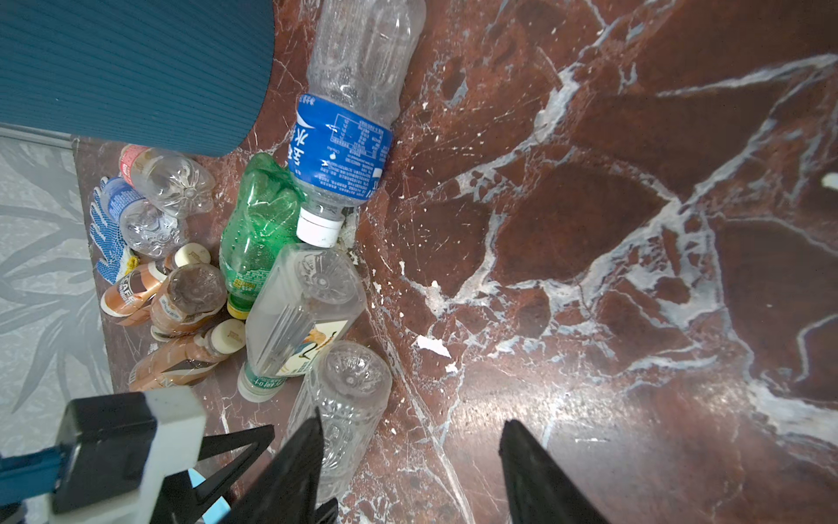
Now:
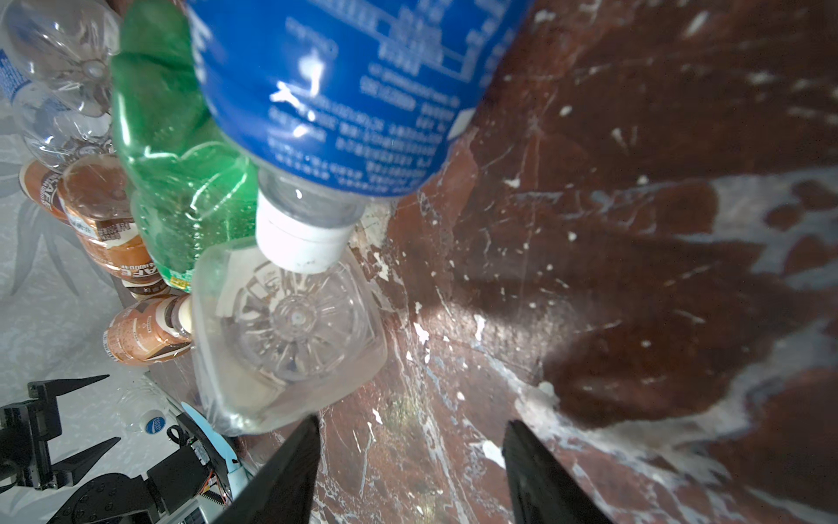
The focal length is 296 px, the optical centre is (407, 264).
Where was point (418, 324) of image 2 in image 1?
[375, 282]
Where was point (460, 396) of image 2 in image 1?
[401, 315]
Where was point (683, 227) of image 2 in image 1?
[454, 194]
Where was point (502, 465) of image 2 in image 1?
[428, 347]
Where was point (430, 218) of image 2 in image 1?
[373, 223]
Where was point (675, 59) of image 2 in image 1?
[435, 147]
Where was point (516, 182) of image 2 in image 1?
[403, 196]
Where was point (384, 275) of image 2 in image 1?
[355, 262]
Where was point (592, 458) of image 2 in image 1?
[460, 311]
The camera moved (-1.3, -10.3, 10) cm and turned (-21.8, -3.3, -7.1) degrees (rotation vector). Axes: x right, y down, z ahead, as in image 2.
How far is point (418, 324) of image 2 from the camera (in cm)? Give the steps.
Match in image 1: (375, 282)
Lens distortion: small
Corrected for the turn = (375, 282) rotated by (21.8, 3.3, 7.1) degrees = (396, 163)
Parallax in y = 163 - 324 = -161 px
Pixels from centre = 163 - 264 = -101 px
Depth = (focal length · move down - pixels from centre · move ahead) / parallax = (296 · (-10.3) - (-101) · 10) / (-161) = (-3048.8 - (-1010)) / (-161) = -2038.8 / (-161) = 12.7 cm
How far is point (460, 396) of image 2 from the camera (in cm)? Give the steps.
Match in image 1: (401, 315)
Lens distortion: small, but non-square pixels can throw off triangulation
Depth ≈ 12.5 cm
